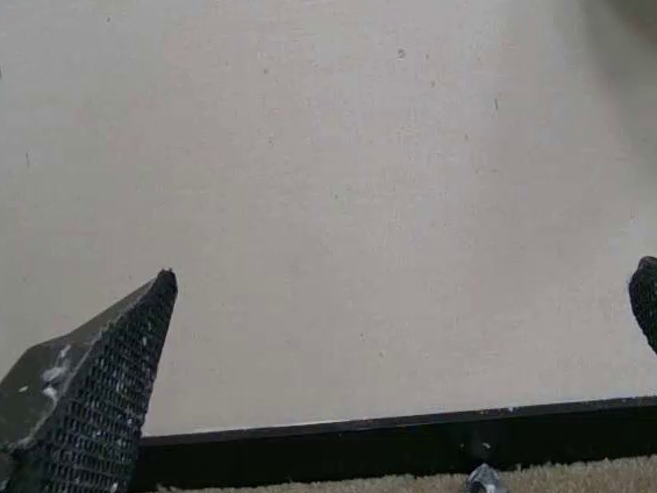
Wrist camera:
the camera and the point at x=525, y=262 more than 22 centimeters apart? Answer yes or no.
yes
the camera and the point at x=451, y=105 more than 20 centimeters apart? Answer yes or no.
yes
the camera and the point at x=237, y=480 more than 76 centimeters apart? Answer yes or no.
no
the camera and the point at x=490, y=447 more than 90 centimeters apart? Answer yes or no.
no
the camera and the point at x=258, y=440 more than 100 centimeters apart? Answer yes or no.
no
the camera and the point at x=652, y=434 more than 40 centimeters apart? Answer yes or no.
yes
